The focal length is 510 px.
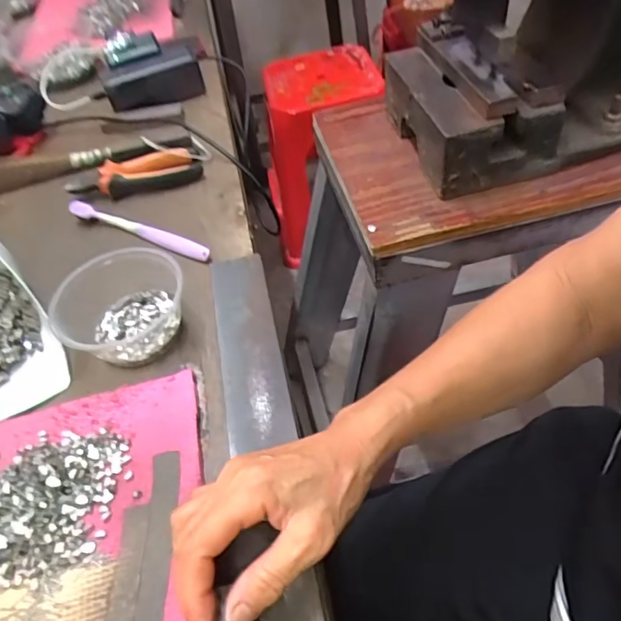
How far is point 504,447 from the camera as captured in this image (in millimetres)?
474

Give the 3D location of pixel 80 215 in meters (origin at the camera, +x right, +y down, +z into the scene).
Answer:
(-0.250, -0.103, 0.557)

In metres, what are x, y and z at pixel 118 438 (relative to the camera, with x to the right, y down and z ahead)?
(-0.139, 0.093, 0.373)

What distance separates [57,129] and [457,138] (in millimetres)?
549

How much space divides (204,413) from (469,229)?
13.31 inches

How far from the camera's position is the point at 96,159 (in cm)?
62.4

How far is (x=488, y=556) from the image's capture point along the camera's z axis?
0.424m

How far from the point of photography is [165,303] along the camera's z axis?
17.78 inches

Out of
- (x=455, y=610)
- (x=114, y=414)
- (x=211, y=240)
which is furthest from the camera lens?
(x=211, y=240)

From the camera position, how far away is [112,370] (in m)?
0.429

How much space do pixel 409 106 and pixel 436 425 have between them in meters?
0.405

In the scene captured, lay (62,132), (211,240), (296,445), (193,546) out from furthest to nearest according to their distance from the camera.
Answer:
1. (62,132)
2. (211,240)
3. (296,445)
4. (193,546)

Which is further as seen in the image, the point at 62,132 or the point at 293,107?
the point at 293,107

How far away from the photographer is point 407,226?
553 millimetres

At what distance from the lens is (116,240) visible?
55.0cm

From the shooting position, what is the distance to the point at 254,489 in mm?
272

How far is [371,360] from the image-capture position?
66.4 centimetres

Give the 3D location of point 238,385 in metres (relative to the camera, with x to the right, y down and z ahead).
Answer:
(-0.056, 0.057, 0.396)

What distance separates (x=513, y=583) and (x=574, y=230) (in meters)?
0.381

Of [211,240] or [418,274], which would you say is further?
[418,274]

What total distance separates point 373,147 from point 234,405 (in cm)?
41.4

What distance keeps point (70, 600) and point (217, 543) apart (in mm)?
118

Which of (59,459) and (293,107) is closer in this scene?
(59,459)
